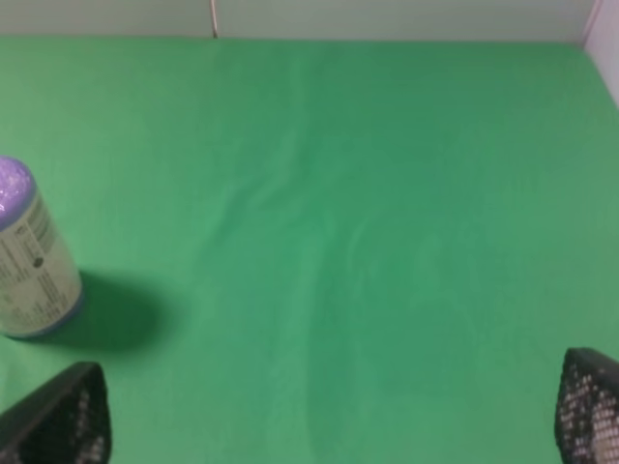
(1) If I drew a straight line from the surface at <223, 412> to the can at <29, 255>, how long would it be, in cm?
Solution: My estimate is 15.0 centimetres.
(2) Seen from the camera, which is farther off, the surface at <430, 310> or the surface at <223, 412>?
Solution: The surface at <430, 310>, I'd say.
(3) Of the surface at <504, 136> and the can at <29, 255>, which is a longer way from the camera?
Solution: The surface at <504, 136> is further away.
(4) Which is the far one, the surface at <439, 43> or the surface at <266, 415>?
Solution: Probably the surface at <439, 43>.
